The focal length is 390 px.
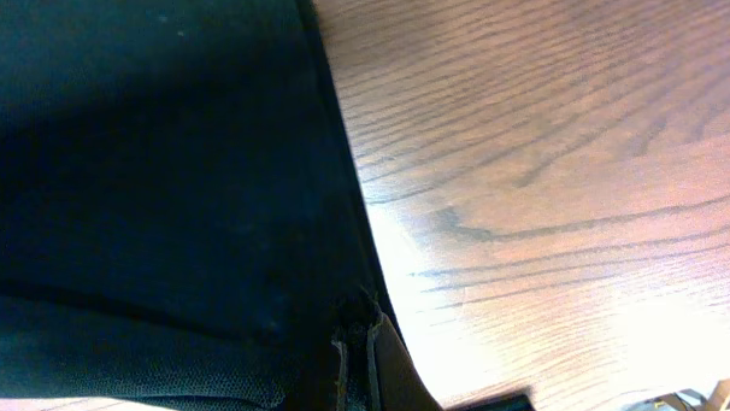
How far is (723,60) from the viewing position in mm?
225

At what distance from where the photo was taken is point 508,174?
23.8 cm

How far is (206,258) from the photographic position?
208 millimetres

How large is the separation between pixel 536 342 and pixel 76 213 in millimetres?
324

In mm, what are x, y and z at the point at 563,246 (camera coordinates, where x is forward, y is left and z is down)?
(272, -136, 28)

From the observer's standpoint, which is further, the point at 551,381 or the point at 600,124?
the point at 551,381

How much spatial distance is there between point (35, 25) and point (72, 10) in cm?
1.7

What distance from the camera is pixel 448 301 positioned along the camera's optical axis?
0.278 meters

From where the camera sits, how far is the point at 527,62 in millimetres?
207

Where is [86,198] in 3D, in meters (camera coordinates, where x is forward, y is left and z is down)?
(0.188, 0.138, -0.004)

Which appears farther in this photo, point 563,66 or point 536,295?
point 536,295

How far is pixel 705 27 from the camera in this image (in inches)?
8.44

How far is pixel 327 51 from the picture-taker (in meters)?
0.189

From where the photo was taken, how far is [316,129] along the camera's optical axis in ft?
0.655

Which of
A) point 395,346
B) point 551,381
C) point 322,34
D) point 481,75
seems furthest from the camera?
point 551,381

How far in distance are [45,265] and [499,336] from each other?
29.7 cm

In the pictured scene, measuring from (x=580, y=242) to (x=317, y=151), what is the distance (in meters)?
0.193

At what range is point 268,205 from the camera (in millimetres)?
205

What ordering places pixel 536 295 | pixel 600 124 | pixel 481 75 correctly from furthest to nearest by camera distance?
1. pixel 536 295
2. pixel 600 124
3. pixel 481 75

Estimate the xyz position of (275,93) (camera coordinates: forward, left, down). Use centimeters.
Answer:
(18.8, 4.4, -5.5)

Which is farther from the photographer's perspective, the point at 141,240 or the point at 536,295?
the point at 536,295

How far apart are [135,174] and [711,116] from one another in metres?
0.331

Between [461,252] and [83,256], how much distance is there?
0.715ft
